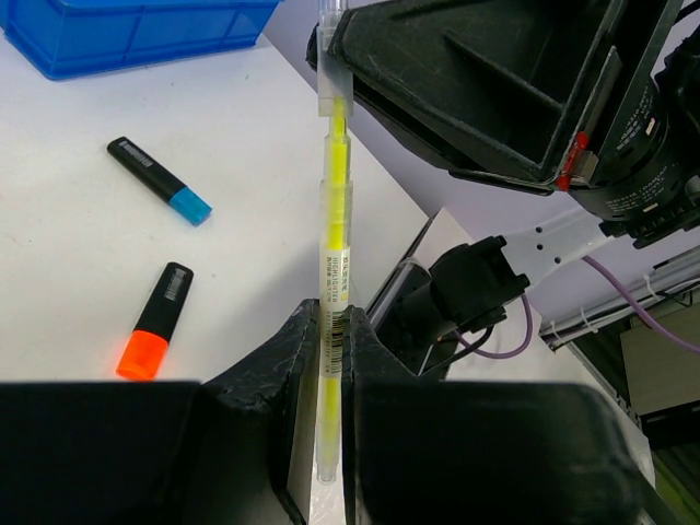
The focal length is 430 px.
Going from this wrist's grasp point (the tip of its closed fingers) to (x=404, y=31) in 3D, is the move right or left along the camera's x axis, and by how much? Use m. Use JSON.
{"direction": "right", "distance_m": 0.020}

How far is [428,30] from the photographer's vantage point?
11.6 centimetres

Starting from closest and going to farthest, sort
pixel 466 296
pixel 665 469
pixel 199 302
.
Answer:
pixel 199 302 → pixel 466 296 → pixel 665 469

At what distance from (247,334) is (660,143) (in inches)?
12.73

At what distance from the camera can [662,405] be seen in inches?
107.94

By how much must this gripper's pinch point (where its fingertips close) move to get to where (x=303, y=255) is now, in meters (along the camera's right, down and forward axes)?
(-0.046, -0.029, 0.334)

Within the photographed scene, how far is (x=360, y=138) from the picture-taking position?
73.8 cm

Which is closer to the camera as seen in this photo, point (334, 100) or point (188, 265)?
point (334, 100)

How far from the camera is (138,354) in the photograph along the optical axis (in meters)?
0.304

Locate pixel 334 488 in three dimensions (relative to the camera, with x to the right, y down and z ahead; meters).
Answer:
(-0.002, 0.035, 0.067)

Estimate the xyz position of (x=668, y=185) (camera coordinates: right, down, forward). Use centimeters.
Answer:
(15.9, -4.0, 21.2)

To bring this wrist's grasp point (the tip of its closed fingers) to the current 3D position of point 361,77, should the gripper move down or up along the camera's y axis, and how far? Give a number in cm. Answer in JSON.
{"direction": "up", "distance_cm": 6.6}

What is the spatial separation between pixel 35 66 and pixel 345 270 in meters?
0.418

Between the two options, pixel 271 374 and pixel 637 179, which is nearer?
pixel 271 374

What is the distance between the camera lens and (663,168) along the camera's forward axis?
0.658 feet

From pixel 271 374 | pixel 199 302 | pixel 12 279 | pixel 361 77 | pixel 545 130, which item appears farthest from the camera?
pixel 199 302

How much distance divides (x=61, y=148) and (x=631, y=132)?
0.411 metres

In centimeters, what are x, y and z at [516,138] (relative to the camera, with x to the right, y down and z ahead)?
(5.5, -4.2, 14.1)

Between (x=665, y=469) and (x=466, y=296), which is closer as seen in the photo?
(x=466, y=296)

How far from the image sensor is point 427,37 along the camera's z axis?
0.382 feet

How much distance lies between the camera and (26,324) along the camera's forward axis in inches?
11.10

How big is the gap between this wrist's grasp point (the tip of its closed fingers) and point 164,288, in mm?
241

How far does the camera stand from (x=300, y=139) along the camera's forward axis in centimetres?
59.7

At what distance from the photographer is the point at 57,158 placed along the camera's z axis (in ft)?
1.167

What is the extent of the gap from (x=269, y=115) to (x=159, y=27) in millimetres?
169

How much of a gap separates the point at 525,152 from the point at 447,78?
38mm

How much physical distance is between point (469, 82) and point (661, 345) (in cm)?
376.3
